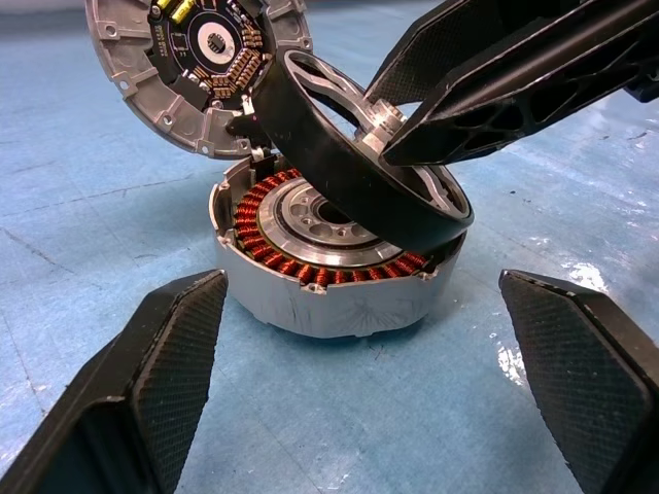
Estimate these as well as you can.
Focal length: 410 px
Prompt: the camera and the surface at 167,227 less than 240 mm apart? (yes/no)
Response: Yes

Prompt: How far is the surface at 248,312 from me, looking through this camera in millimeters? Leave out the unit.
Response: 150

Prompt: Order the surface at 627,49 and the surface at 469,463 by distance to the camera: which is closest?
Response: surface at 627,49

